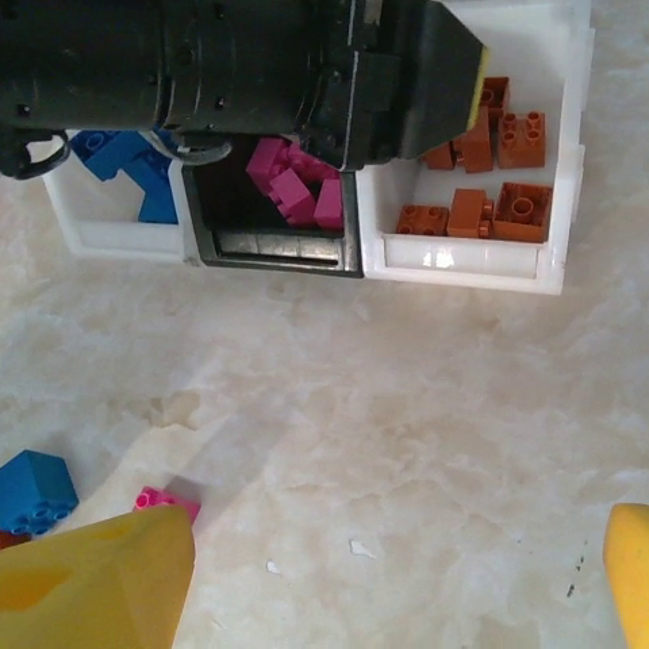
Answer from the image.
To shift a zoomed-in viewing window from the blue brick at pixel x=31, y=490 over to the pink brick at pixel x=329, y=210, would the window move right or left?
Right

If someone pokes the right side of the pink brick at pixel x=329, y=210 from the camera's perspective, does it slide farther or closer with respect to the blue brick at pixel x=31, y=490?
Closer

